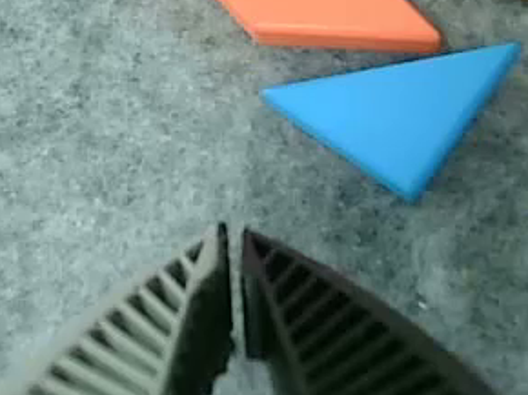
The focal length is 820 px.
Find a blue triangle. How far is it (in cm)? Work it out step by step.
Location: (396, 119)
Edge pixels: (390, 67), (415, 199)
Span in pixels = √((415 - 390)² + (199 - 67)²) = 134 px
Actual span ≈ 2.4 cm
Distance = focal length × actual span / span in pixels = 820 × 2.4 / 134 = 14.7 cm
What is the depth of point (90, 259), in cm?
15.6
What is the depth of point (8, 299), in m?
0.155
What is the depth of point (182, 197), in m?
0.157
